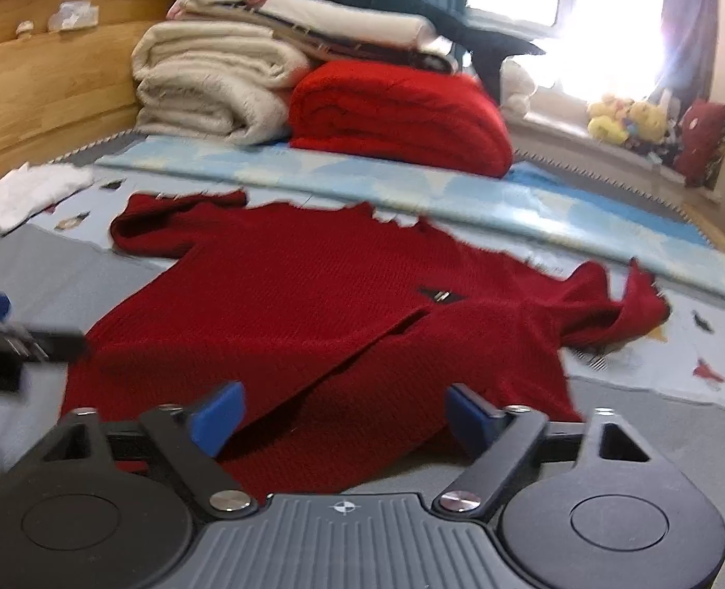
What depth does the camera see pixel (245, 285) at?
about 438 mm
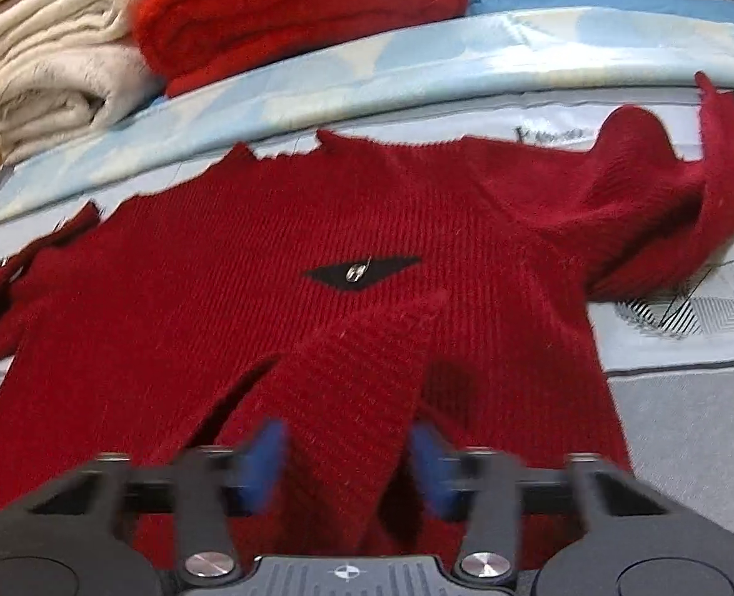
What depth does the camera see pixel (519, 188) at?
about 337 mm
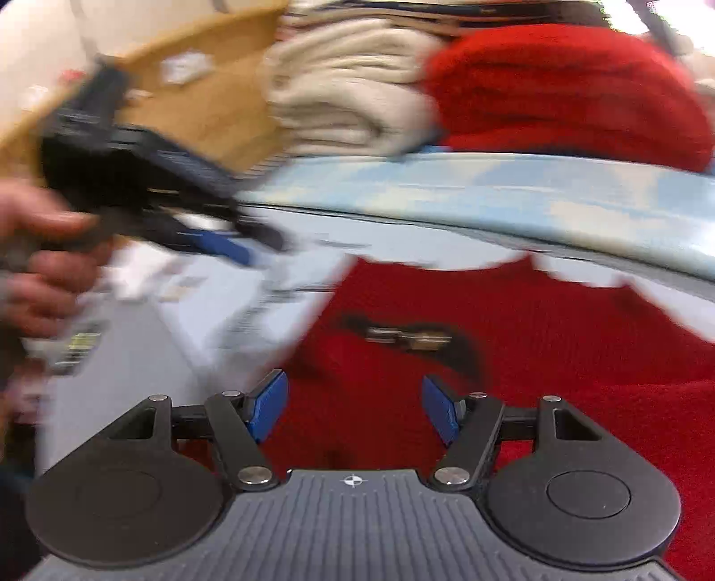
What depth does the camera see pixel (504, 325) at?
about 243 mm
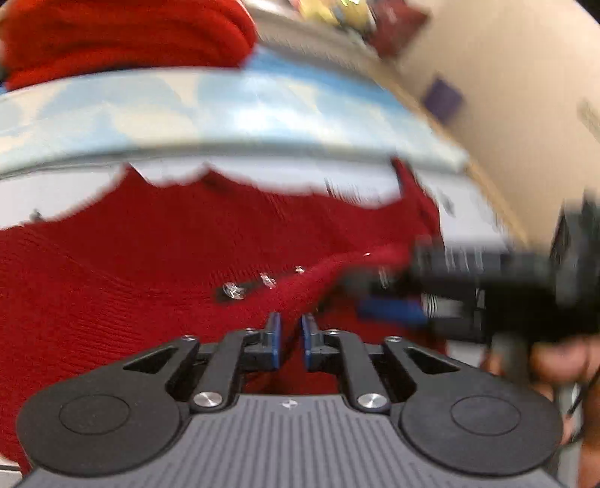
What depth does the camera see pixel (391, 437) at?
about 47 mm
